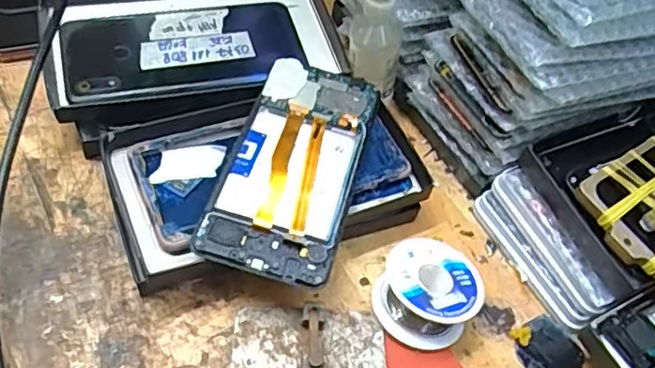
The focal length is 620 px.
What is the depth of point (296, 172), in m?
0.35
